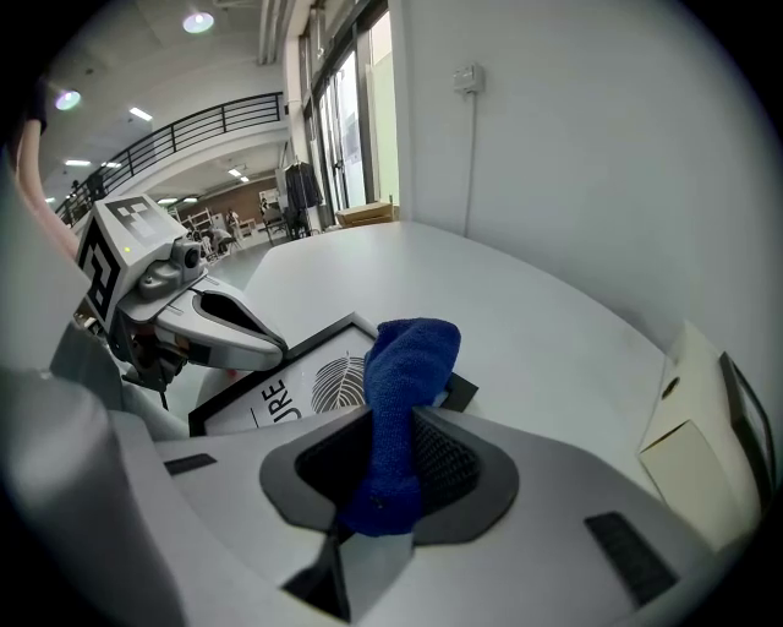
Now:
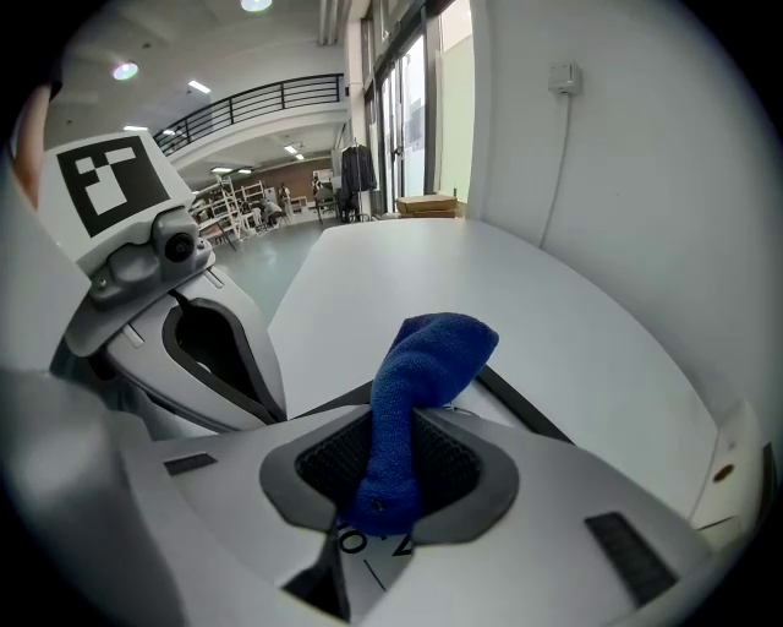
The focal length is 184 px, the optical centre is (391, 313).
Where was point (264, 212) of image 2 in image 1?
[214, 240]
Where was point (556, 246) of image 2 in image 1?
[477, 231]
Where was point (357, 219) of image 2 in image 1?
[308, 235]
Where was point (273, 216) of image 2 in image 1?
[223, 242]
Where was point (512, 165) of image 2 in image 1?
[431, 167]
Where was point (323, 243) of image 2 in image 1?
[267, 261]
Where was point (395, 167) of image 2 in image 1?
[337, 180]
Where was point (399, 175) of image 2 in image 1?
[342, 188]
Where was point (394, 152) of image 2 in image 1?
[335, 166]
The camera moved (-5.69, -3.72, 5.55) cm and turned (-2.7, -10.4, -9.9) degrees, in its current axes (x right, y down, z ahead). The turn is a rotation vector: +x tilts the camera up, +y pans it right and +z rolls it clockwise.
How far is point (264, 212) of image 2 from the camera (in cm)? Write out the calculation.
In image 1: (214, 240)
Lens distortion: too large to triangulate
Depth by eye ≈ 383.9 cm
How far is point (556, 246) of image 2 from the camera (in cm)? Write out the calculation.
In image 1: (477, 231)
Lens distortion: too large to triangulate
Depth by eye ≈ 40.1 cm
